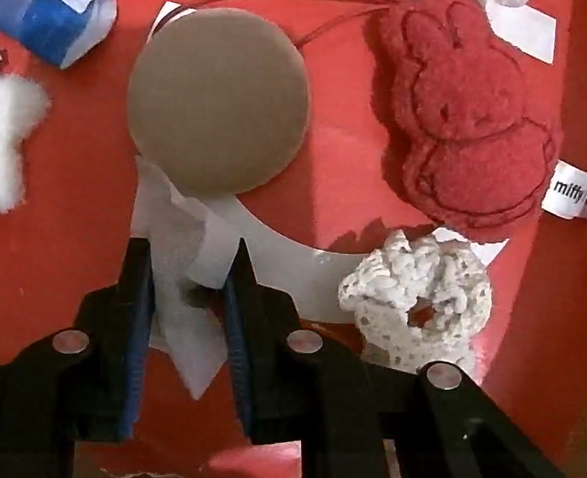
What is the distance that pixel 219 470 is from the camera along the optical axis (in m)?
0.125

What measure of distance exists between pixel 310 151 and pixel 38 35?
9.1 centimetres

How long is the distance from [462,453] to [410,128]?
8.3cm

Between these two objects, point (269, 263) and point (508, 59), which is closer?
point (508, 59)

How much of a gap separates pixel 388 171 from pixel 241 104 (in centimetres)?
4.8

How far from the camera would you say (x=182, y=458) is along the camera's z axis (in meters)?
0.123

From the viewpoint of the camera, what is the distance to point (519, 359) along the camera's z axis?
0.423ft

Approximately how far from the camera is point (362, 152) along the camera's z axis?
13.4cm

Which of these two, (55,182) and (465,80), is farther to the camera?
(55,182)

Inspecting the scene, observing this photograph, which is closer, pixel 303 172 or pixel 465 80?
pixel 465 80

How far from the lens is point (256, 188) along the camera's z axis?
132 mm

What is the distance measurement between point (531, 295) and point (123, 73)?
14.9 cm

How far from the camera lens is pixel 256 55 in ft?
0.395

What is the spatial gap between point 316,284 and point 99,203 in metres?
0.069

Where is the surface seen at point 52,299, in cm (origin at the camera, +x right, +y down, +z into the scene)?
(-7.2, 2.1, 12.6)

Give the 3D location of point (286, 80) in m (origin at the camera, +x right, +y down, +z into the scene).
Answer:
(-0.001, -0.043, 0.122)

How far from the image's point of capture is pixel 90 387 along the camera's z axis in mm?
73

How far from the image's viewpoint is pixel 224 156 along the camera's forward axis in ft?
0.404

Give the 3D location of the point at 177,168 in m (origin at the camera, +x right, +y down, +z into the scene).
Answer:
(-0.032, -0.019, 0.123)

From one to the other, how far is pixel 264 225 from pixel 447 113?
5.9cm

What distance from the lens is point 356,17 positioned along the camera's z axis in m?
0.136
